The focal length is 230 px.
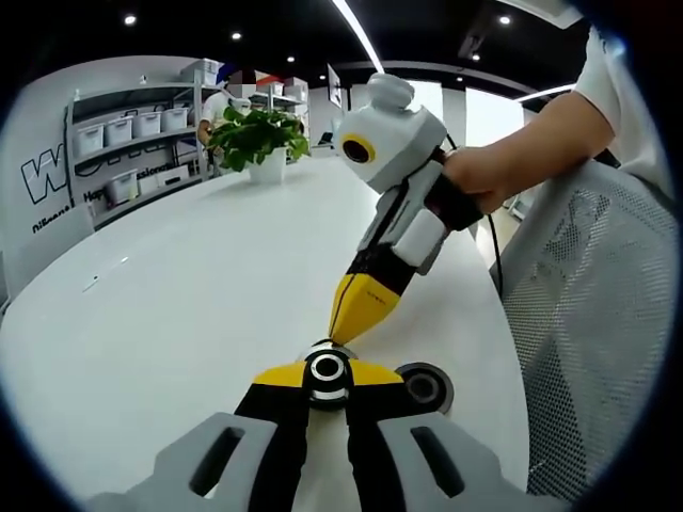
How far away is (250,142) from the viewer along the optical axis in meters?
0.631

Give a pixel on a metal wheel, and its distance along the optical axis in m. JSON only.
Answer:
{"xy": [327, 371], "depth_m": 0.121}

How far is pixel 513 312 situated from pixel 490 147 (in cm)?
16.8

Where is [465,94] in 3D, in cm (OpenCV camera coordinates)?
(314.1, -404.4, 369.1)

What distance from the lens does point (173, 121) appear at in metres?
1.419

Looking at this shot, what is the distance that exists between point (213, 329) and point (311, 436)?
12.5cm

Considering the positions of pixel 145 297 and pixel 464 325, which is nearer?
pixel 464 325

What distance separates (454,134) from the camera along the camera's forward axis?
430.8 cm

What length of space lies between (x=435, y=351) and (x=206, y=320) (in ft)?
0.651

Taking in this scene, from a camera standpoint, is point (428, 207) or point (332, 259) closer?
point (428, 207)

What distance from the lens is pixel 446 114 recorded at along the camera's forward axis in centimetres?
413.8

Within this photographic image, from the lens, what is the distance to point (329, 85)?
58.68 inches

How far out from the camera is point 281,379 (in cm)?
8.8

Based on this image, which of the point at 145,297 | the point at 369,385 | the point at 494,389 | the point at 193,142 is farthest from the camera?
the point at 193,142

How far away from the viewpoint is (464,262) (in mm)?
258

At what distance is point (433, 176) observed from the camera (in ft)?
0.422

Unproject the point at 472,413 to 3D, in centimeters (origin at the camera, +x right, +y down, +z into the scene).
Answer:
(8.6, 9.8, 10.0)

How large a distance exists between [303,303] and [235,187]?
73.4cm
